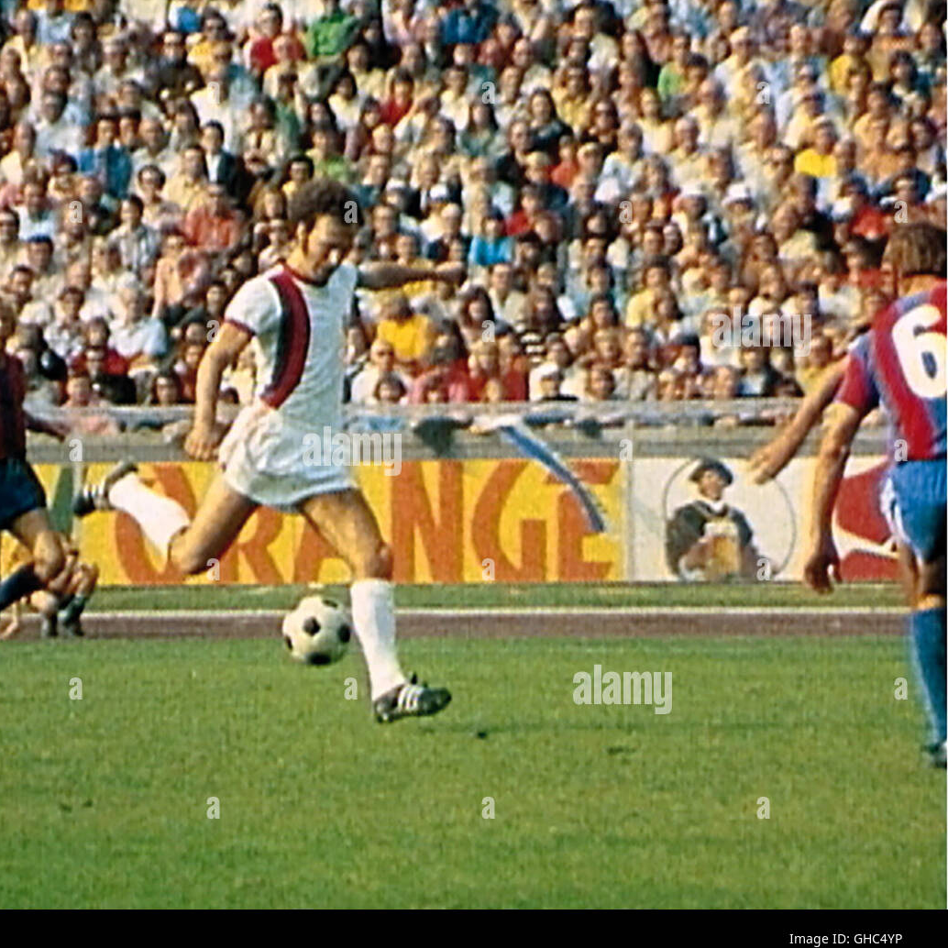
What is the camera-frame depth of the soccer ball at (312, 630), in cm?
917.2
